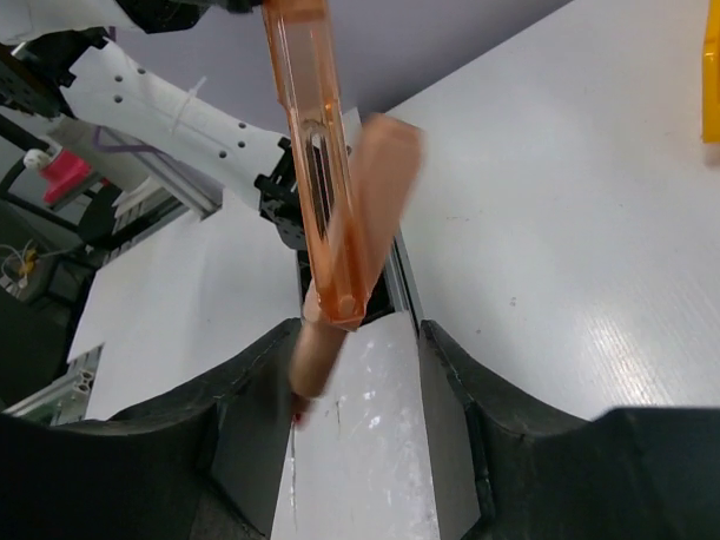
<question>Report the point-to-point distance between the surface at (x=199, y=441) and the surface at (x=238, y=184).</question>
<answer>~392 mm</answer>
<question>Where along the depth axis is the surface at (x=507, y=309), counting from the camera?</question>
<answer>~402 mm</answer>
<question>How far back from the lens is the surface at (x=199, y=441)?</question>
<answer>~69 mm</answer>
